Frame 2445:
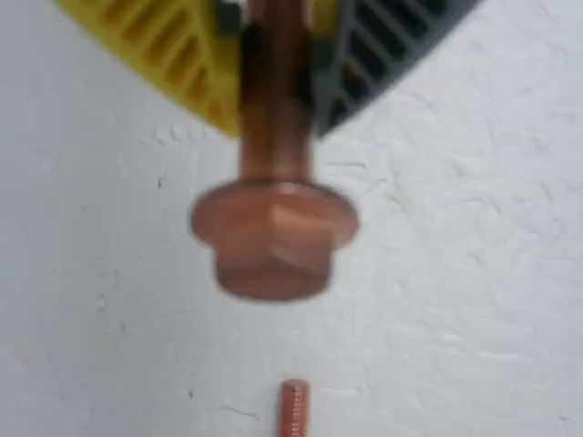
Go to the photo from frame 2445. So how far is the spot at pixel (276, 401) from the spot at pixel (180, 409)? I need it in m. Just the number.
0.056
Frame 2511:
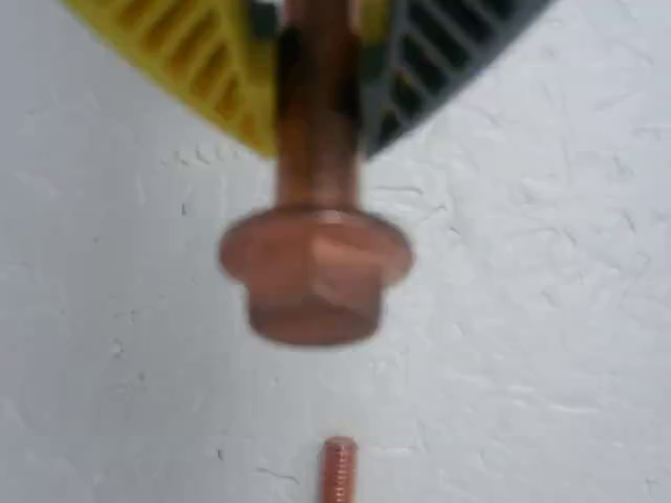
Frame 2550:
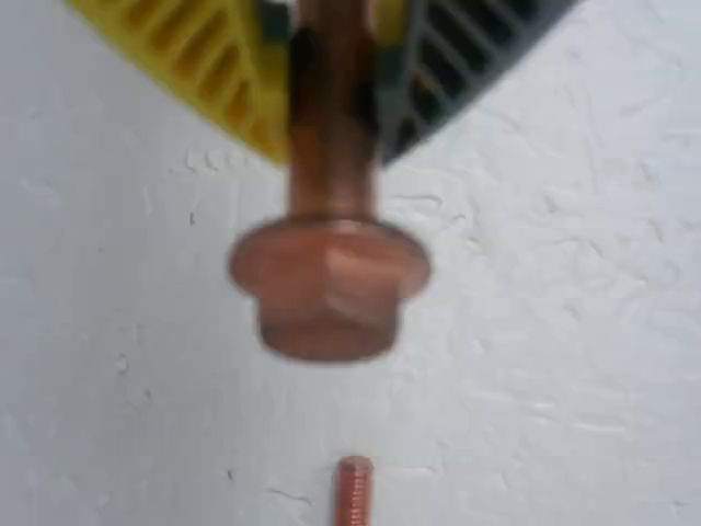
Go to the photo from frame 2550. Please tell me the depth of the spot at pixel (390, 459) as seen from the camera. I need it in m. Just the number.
0.240
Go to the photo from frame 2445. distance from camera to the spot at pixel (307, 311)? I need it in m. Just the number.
0.250
